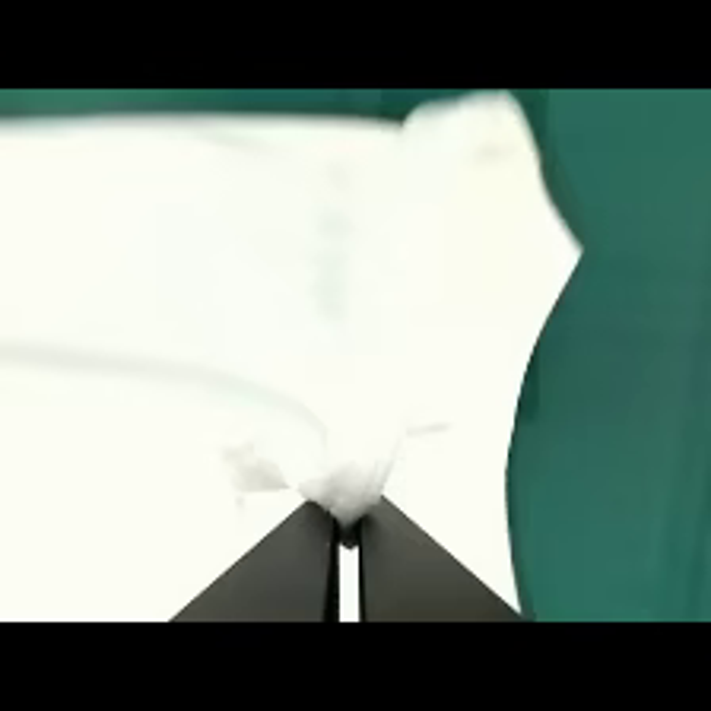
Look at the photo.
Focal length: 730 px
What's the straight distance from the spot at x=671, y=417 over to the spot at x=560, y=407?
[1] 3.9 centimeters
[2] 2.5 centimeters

[1]

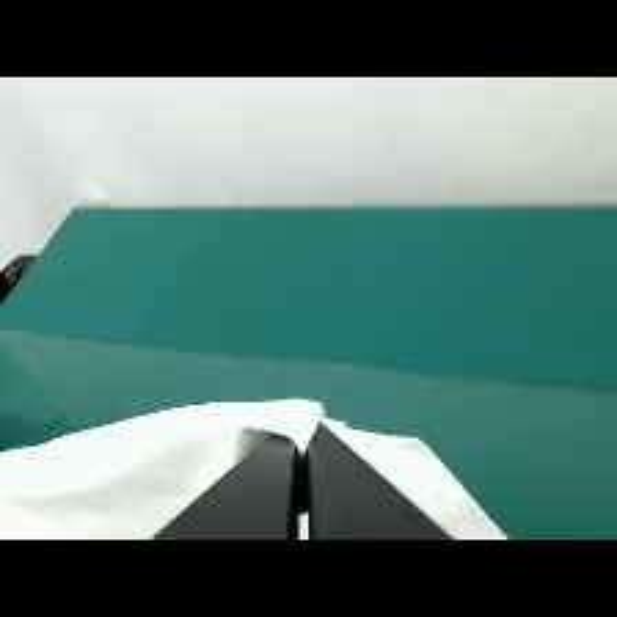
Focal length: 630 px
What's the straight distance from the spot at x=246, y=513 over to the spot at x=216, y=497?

0.9 centimeters

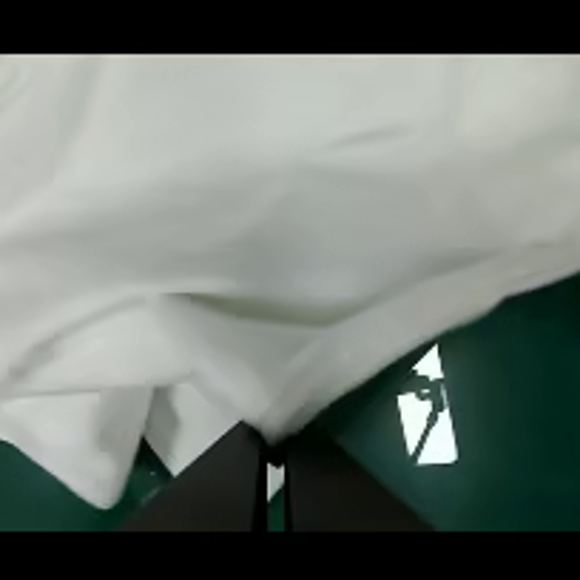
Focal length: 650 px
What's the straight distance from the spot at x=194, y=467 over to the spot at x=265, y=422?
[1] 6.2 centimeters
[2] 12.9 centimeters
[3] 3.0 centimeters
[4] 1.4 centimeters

[3]

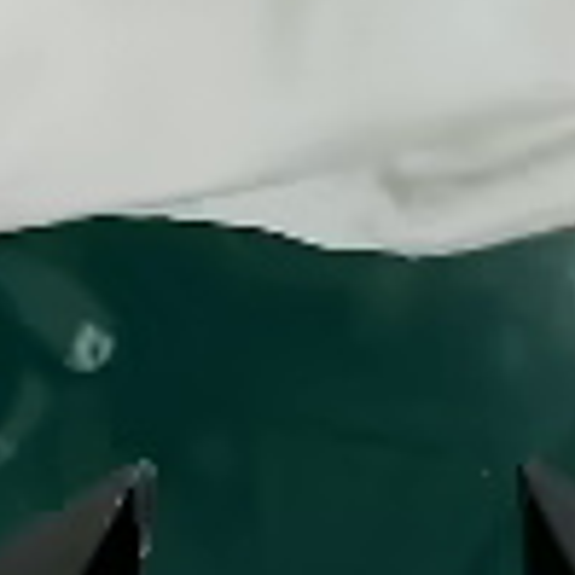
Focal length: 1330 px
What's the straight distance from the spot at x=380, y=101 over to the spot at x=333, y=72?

1.1 centimeters

